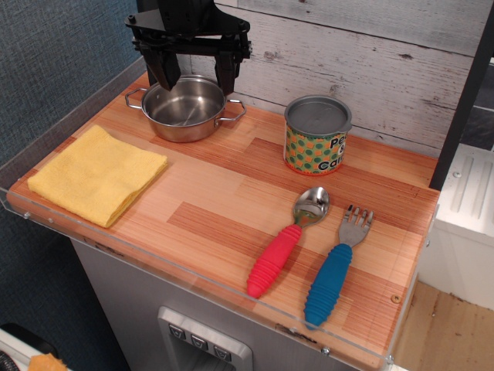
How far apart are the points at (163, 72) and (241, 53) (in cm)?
7.3
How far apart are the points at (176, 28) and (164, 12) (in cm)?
1.6
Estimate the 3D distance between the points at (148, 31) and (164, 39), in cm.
1.9
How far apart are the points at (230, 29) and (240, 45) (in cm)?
1.8
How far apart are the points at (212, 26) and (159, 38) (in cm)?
5.3
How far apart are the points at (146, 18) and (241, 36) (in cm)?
8.1
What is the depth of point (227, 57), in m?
0.37
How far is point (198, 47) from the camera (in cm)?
38.4
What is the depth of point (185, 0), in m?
0.34
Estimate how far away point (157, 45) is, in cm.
38.8
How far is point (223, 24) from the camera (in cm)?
36.6
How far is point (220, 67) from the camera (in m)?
0.38
